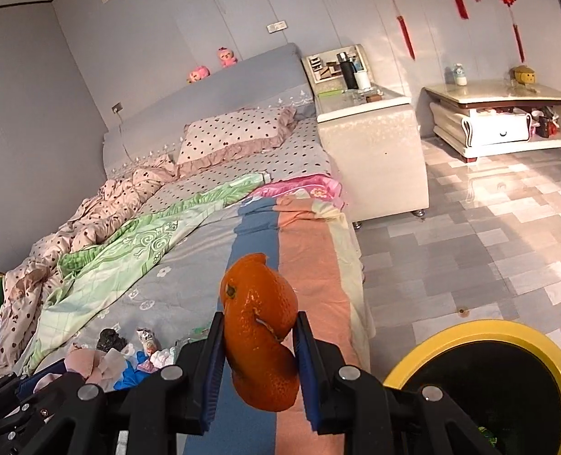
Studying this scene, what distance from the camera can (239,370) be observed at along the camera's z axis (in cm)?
9.9

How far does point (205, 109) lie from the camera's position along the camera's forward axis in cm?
196.3

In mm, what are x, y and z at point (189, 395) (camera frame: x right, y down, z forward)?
(-26, 48, 67)

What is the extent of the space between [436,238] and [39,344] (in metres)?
1.620

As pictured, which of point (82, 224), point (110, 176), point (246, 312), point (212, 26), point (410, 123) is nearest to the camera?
point (246, 312)

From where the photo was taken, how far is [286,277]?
51.0cm

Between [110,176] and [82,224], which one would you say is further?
[110,176]

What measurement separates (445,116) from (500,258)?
4.304ft

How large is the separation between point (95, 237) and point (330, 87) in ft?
5.885

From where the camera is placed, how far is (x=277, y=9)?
174.1 centimetres

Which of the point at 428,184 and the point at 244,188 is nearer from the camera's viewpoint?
the point at 244,188

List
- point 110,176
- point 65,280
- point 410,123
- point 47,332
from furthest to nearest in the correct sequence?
1. point 110,176
2. point 410,123
3. point 65,280
4. point 47,332

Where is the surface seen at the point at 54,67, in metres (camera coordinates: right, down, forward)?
(-2.133, -1.642, 1.703)

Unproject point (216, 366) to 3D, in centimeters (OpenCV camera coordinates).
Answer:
(-2.2, 4.8, 8.7)

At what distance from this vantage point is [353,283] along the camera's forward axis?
0.477m

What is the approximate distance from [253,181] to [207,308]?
74.7 cm

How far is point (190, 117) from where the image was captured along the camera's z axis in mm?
1997

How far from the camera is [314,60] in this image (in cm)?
179.3

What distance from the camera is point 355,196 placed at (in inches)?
51.90

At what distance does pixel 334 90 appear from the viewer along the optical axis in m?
1.803

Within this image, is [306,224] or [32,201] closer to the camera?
[306,224]

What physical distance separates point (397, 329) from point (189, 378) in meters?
0.963

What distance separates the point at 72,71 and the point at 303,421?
10.812 feet
